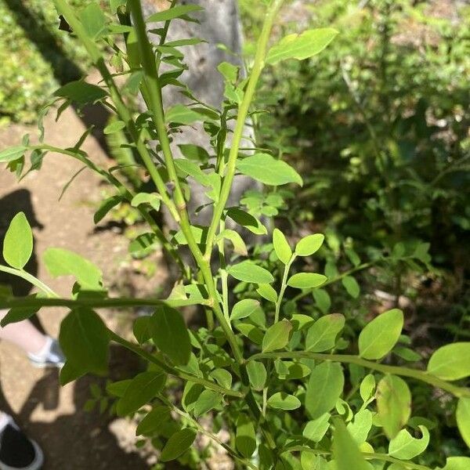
Input: How long is the small oval leaf at column 381, row 334, as best you can tell?
Output: About 1.0 inches.
Input: Tell me the width of the small oval leaf at column 381, row 334 in the real world.
Output: About 0.5 inches.
Input: Width of the green leaf at column 84, row 343 please.
Output: About 0.7 inches.
Input: The green stem at column 123, row 193 vs the green leaf at column 84, row 343, which is nearer the lens?
Output: The green leaf.
